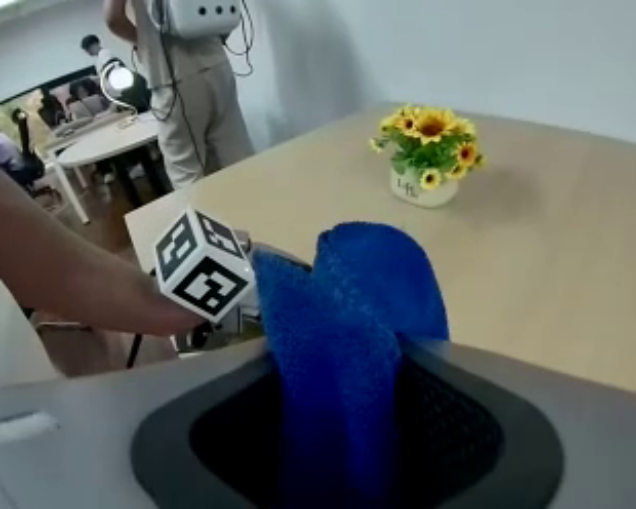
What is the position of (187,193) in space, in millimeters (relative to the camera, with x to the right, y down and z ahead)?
(-322, -139, 734)

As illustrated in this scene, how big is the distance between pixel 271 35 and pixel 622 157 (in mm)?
1618

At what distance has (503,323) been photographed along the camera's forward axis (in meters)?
0.315

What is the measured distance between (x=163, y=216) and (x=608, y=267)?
32.11 inches

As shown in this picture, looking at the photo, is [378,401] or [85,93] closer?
[378,401]

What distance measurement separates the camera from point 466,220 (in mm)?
461

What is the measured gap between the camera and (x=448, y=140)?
1.356ft

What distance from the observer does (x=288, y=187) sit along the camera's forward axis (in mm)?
671

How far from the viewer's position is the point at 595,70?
485 mm

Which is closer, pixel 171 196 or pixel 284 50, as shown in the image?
pixel 171 196

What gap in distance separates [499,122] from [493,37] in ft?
0.812

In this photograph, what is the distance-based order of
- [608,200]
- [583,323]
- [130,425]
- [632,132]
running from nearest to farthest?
[130,425] < [583,323] < [608,200] < [632,132]

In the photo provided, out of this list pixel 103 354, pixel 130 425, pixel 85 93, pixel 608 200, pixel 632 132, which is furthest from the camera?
pixel 85 93

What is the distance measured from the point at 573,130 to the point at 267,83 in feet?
5.231

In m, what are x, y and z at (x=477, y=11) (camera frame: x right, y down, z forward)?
(0.437, -0.670, 0.623)

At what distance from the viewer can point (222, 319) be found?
33.1 cm

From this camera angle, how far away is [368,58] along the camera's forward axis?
1022 mm

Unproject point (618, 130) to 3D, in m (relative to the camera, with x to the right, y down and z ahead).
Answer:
(0.753, -0.278, 0.521)

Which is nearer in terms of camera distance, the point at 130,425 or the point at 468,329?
the point at 130,425

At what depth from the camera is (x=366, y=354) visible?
0.303ft

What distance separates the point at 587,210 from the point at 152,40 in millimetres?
1504

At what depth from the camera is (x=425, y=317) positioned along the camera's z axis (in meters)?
0.116

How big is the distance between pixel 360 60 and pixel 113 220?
2.383 meters
